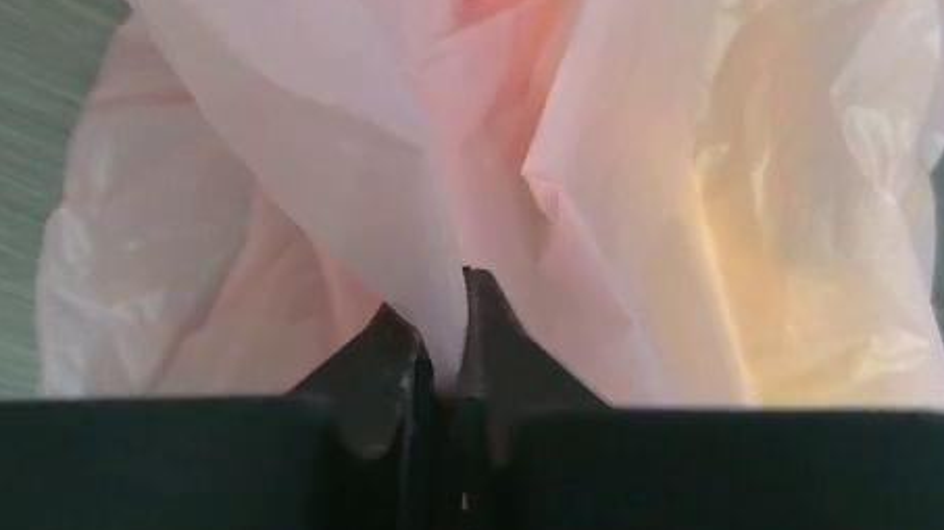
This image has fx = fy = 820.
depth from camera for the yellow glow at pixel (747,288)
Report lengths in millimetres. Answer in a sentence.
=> I'd say 244 millimeters.
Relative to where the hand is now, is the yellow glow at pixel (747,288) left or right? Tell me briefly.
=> Right!
